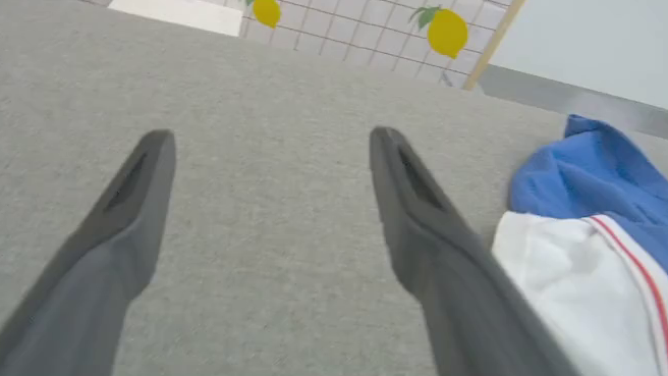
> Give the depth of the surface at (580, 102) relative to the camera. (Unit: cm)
126.9 centimetres
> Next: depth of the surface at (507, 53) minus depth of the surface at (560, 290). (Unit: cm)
91.5 centimetres
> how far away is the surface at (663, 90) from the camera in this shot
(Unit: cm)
127.9 centimetres
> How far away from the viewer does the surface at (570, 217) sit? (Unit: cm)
31.8 centimetres
